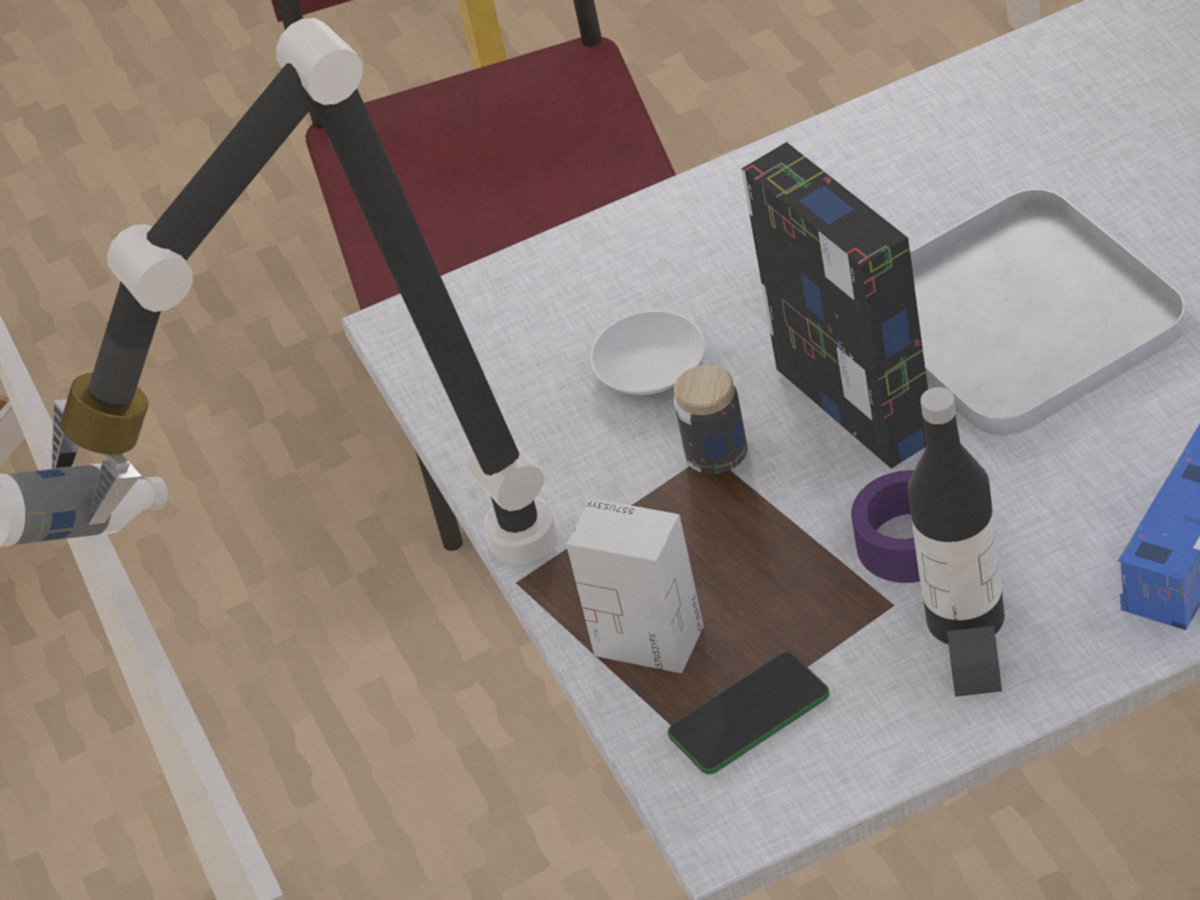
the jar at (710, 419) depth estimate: 331 centimeters
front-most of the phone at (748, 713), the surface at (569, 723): the phone at (748, 713)
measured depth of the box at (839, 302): 322 centimeters
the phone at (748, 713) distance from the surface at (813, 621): 13 centimeters
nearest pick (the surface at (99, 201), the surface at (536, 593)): the surface at (536, 593)
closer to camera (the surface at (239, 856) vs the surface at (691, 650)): the surface at (239, 856)
